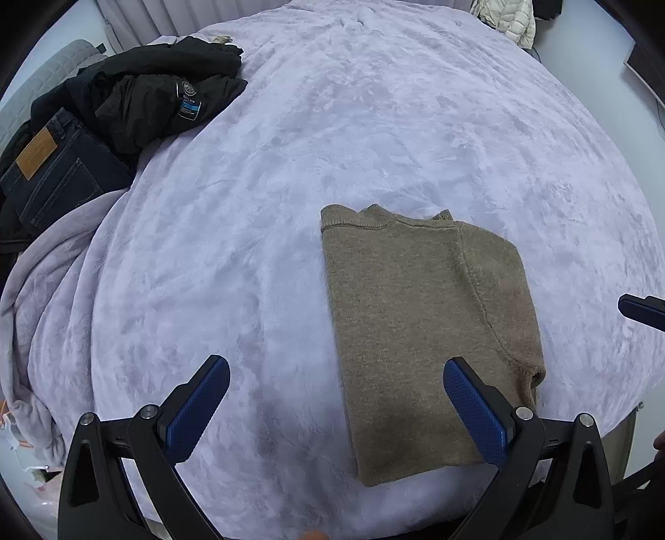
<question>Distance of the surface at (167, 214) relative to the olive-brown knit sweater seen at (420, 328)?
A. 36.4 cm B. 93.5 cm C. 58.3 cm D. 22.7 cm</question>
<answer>A.</answer>
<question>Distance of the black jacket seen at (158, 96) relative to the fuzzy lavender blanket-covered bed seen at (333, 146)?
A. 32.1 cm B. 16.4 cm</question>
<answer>A.</answer>
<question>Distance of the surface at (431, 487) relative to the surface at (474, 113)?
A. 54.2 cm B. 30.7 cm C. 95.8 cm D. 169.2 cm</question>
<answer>A.</answer>
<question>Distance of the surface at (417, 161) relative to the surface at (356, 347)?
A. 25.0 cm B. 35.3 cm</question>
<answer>A.</answer>
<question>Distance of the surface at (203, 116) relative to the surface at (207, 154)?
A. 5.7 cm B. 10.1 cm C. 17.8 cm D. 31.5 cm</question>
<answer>B.</answer>
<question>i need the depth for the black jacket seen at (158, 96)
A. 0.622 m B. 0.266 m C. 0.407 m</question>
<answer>B.</answer>
